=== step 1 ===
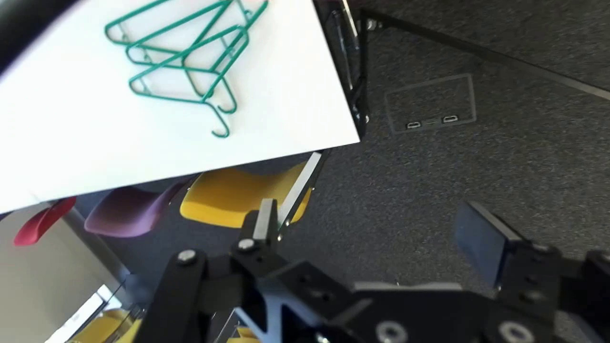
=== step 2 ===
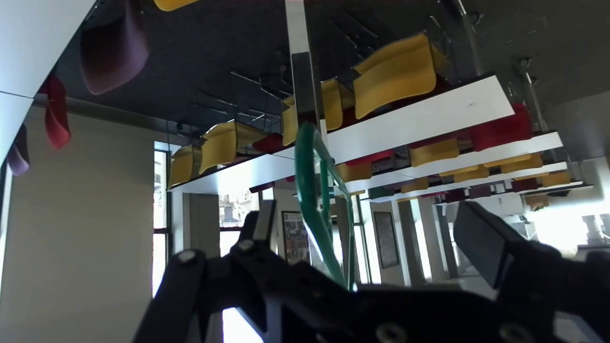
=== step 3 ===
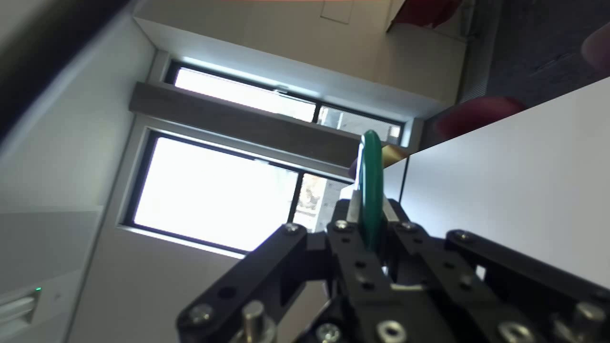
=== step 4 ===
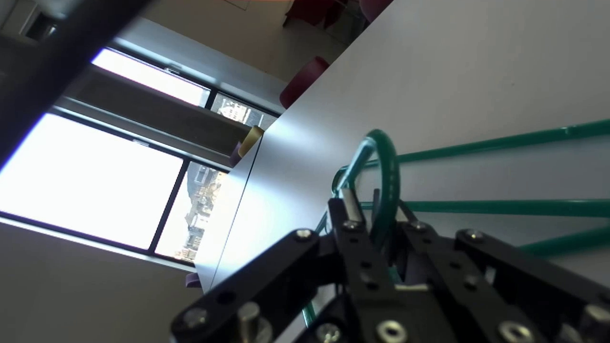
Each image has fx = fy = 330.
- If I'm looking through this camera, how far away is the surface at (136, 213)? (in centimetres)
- 330.1 centimetres
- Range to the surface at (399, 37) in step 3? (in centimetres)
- 310.3 centimetres
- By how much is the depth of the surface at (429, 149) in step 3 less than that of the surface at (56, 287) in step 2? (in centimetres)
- 147.1 centimetres
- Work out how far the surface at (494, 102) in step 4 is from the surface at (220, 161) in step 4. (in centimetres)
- 337.8 centimetres
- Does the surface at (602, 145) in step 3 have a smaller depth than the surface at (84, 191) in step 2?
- Yes
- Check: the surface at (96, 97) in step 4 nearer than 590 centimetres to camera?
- Yes
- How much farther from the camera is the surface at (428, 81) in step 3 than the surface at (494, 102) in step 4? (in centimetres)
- 284.2 centimetres
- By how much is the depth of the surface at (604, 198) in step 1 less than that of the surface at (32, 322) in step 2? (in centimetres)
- 131.0 centimetres
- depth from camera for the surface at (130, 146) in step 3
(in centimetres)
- 345.4 centimetres
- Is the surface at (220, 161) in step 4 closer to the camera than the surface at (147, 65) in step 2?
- No
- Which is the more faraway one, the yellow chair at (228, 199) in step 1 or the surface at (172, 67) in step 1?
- The yellow chair at (228, 199) in step 1
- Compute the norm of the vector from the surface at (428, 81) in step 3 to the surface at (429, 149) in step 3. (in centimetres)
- 204.0 centimetres
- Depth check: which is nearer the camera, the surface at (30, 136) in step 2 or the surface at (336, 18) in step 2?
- The surface at (336, 18) in step 2
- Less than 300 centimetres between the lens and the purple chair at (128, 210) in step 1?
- Yes
